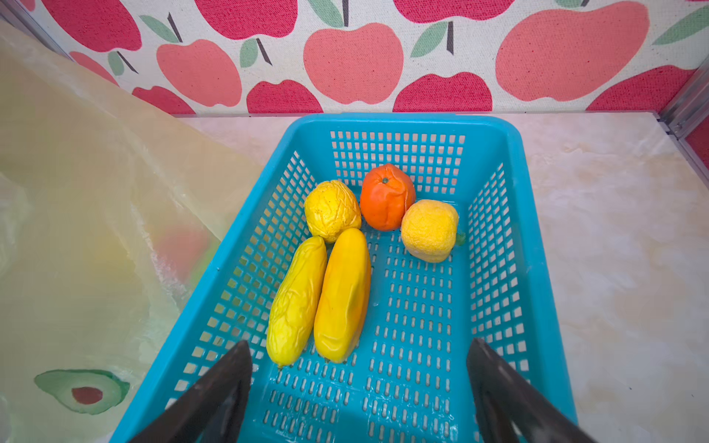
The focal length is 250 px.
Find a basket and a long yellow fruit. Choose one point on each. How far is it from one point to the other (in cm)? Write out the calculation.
Basket: at (397, 394), depth ≈ 22.9 cm
Long yellow fruit: at (341, 314), depth ≈ 23.0 cm
Offset in the image plane ≈ 8.6 cm
Depth offset = 23.0 - 22.9 = 0.1 cm
Total distance = √(offset in the image plane² + depth offset²) = √(8.6² + 0.1²) = 8.6 cm
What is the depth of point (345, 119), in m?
0.308
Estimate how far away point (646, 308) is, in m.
0.240
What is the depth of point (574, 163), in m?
0.347
